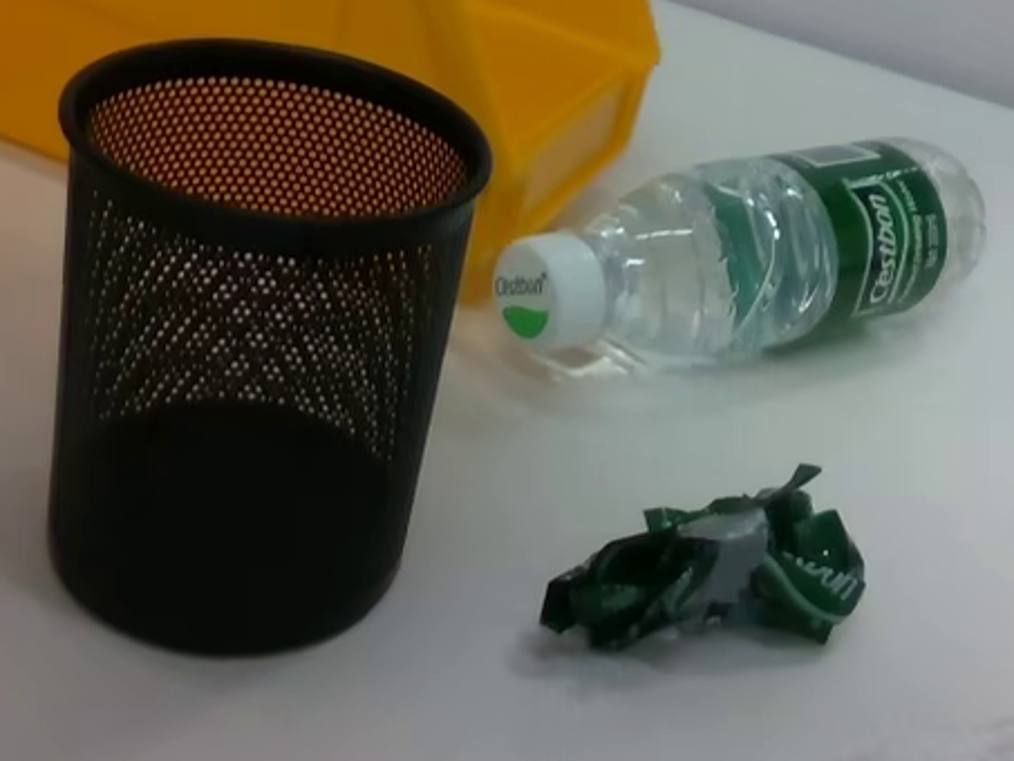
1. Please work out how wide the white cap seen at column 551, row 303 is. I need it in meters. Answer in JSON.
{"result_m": 0.032}
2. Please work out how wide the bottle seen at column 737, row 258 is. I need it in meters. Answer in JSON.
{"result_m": 0.059}
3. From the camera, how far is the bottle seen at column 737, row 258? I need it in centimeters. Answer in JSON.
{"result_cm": 39.3}
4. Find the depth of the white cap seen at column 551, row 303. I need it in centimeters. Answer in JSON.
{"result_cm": 36.4}
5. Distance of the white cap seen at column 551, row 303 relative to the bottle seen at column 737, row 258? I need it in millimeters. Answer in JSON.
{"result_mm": 63}
